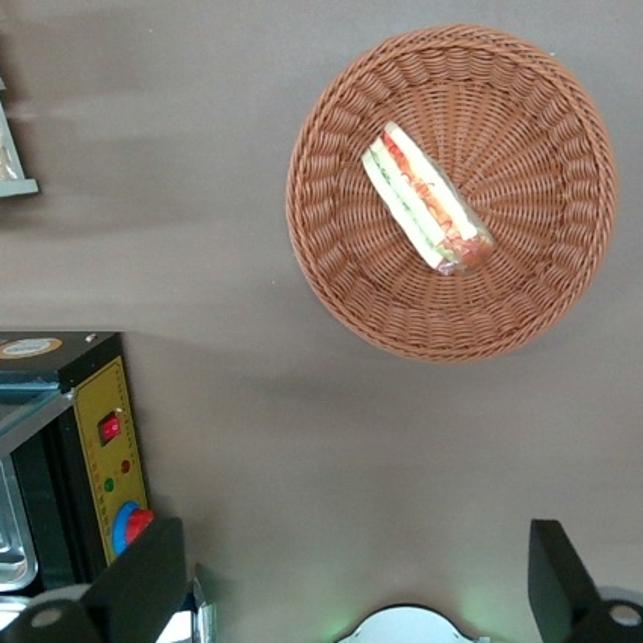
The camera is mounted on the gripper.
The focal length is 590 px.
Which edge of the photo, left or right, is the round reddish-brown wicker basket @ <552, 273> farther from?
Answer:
left
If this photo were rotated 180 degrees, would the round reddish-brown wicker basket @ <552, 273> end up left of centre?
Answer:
yes
